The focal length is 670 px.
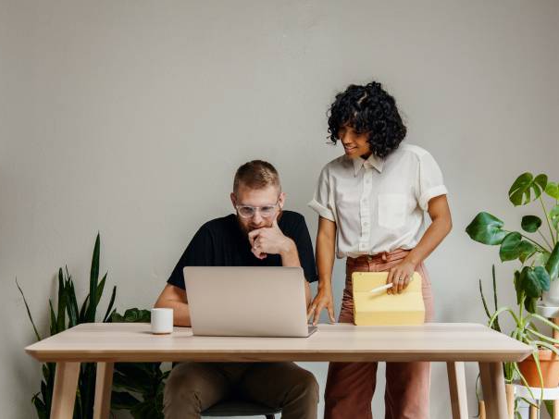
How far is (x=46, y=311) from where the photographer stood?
11.5 feet

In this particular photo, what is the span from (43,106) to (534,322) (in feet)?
9.26

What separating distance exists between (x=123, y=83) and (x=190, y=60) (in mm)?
374

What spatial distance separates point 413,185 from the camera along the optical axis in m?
2.80

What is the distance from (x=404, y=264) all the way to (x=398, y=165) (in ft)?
1.60

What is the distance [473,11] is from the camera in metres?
3.58

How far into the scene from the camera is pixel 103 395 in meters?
2.52

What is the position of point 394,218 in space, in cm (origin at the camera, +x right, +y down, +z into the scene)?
(48, 4, 279)

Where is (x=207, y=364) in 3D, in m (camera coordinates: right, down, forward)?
(-0.27, 0.59, 2.52)

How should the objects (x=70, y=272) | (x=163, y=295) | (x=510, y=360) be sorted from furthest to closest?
(x=70, y=272) > (x=163, y=295) > (x=510, y=360)

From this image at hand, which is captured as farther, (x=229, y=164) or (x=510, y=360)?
(x=229, y=164)

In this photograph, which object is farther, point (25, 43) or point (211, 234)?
point (25, 43)

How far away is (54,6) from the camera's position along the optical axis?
11.6ft

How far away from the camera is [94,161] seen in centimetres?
352

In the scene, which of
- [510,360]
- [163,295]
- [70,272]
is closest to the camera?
[510,360]

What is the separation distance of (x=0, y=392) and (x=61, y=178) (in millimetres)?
1172

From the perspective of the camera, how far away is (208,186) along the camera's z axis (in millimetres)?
3531

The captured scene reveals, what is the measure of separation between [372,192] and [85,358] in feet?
4.55

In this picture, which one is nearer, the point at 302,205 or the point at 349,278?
the point at 349,278

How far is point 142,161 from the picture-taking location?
3531mm

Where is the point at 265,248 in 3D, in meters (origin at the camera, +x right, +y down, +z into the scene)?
(-0.05, 0.15, 2.50)

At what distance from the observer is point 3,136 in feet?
11.5

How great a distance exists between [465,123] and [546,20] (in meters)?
0.70
